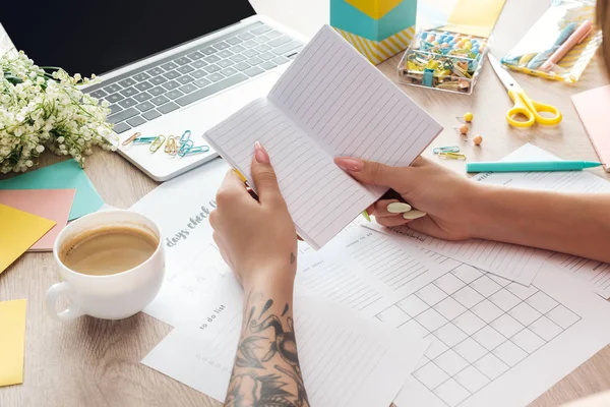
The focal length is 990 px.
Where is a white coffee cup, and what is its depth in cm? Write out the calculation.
Pixel: (109, 286)
Endpoints: (55, 318), (160, 230)
Apparent span = √((160 − 55)² + (318 − 230)²) = 137 px
True span ≈ 12.3 cm
Depth = focal length × true span ÷ apparent span = 990 × 12.3 ÷ 137 = 88.9 cm
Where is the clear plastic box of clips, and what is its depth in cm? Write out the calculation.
Pixel: (443, 60)
Endpoints: (399, 66), (486, 54)
Apparent span = √((486 − 399)² + (66 − 54)²) = 88 px
True span ≈ 10.7 cm
Depth = focal length × true span ÷ apparent span = 990 × 10.7 ÷ 88 = 120.4 cm
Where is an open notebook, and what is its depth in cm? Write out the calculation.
Pixel: (326, 131)
Endpoints: (249, 182), (395, 86)
Apparent span = √((395 − 249)² + (182 − 86)²) = 175 px
True span ≈ 17.4 cm
Depth = focal length × true span ÷ apparent span = 990 × 17.4 ÷ 175 = 98.4 cm
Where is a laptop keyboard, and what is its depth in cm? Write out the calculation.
Pixel: (194, 75)
Endpoints: (111, 106), (292, 39)
Apparent span = √((292 − 111)² + (106 − 39)²) = 193 px
True span ≈ 23.8 cm
Depth = focal length × true span ÷ apparent span = 990 × 23.8 ÷ 193 = 122.1 cm
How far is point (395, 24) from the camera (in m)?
1.25
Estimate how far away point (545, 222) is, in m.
0.99
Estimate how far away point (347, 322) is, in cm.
91.3
